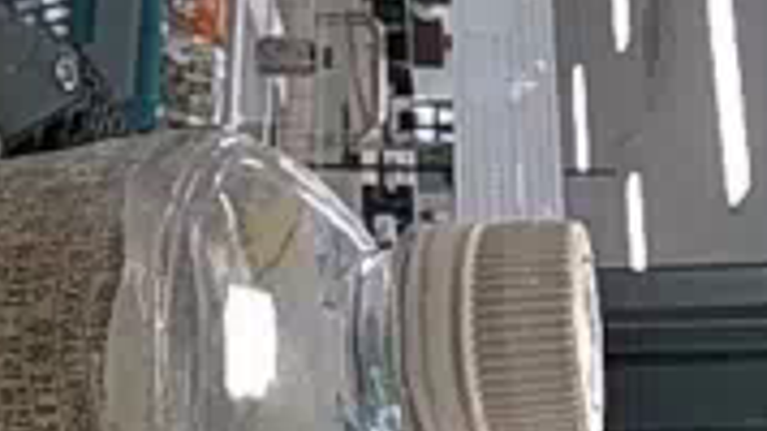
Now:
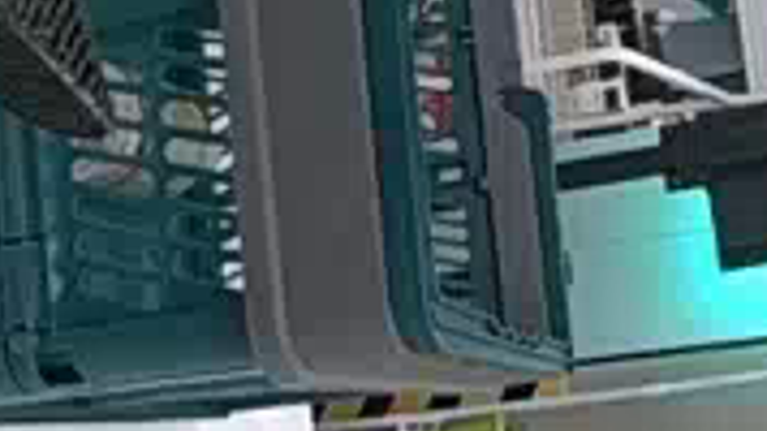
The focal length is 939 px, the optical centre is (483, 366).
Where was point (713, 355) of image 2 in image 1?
out of view
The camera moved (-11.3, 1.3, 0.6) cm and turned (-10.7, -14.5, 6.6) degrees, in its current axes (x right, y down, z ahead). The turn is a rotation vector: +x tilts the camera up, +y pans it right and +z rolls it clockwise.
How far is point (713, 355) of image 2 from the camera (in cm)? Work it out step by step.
In image 1: out of view, so can't triangulate
Depth by eye ≈ 229.0 cm
